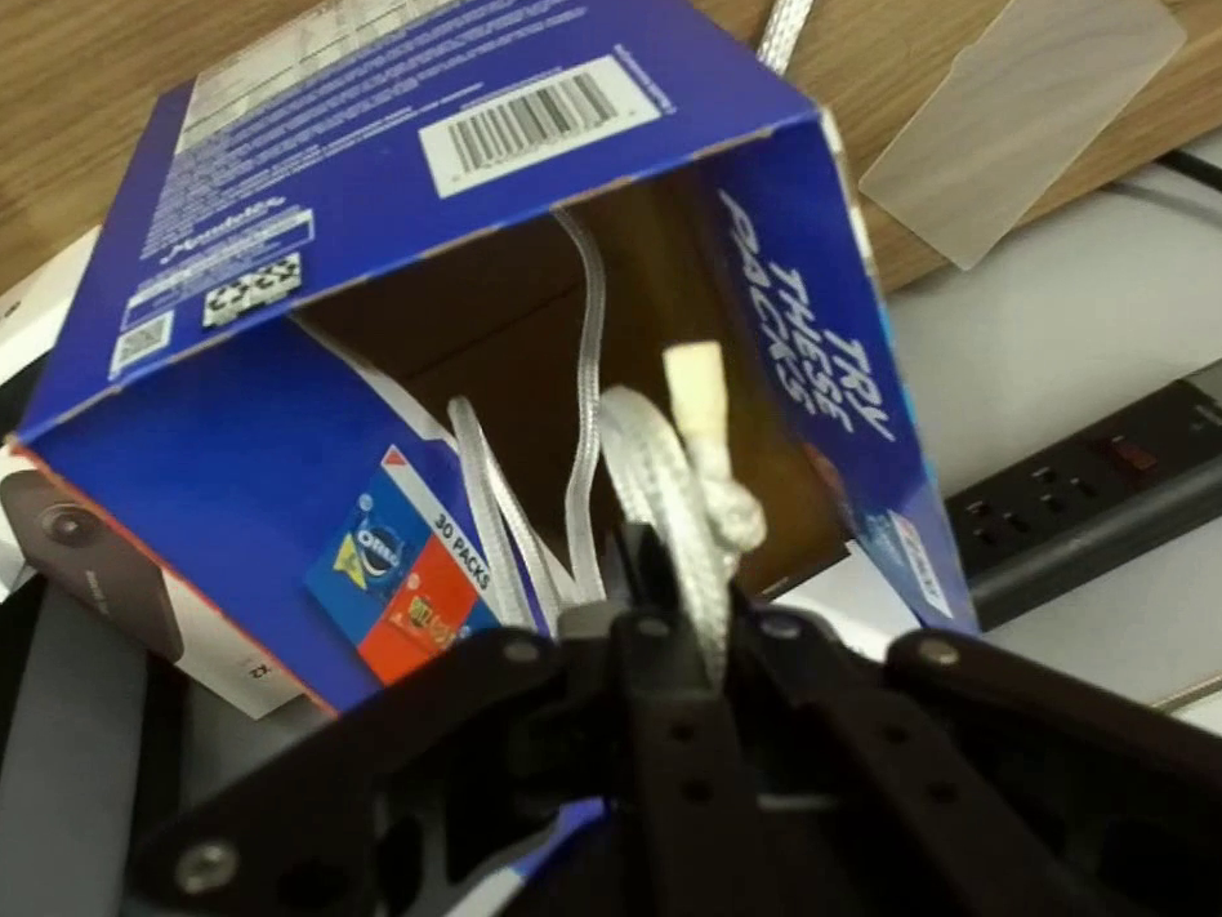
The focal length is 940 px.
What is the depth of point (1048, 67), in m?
0.427
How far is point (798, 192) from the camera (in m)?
0.198
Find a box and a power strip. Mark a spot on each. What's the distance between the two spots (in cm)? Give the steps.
Box: at (427, 115), depth: about 21.6 cm
Power strip: at (1165, 463), depth: about 35.9 cm
Gap in the image plane: about 28.2 cm
Depth gap = 35.9 - 21.6 = 14.3 cm
Straight-line distance = sqrt(gap in the image plane^2 + depth gap^2) = sqrt(28.2^2 + 14.3^2) = 31.6 cm
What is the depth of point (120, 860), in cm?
39.7
